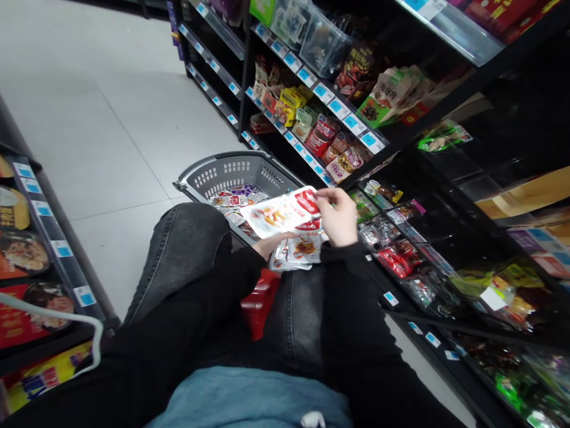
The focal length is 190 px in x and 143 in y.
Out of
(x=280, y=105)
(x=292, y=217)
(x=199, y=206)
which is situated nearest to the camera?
(x=292, y=217)

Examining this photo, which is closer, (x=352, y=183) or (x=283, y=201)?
(x=283, y=201)

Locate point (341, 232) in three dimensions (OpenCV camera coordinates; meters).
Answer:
(0.076, 0.033, 0.250)

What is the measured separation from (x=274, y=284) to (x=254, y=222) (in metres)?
0.281

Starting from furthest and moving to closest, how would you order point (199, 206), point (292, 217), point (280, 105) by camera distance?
point (280, 105) → point (199, 206) → point (292, 217)

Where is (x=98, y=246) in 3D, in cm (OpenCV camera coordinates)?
(-74.4, 17.5, 87.9)

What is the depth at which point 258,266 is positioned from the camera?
13.73 inches

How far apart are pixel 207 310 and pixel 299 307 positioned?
155mm

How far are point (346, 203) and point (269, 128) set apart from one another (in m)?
1.073

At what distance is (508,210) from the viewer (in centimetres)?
41.8

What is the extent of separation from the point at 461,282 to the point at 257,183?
0.971 m

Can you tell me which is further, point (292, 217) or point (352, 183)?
point (352, 183)

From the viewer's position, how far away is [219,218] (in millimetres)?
423

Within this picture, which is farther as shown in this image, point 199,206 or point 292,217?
point 199,206

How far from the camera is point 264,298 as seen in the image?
46.3 centimetres

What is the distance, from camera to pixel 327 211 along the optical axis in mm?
267

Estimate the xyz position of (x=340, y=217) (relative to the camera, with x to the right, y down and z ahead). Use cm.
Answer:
(7.8, 0.7, 25.7)

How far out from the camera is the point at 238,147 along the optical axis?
4.255 ft

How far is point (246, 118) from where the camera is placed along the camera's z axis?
105.0cm

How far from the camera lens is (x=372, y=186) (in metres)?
0.725

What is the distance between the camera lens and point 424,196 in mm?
907

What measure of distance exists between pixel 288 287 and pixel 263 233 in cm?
19.8

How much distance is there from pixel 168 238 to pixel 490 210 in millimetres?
743
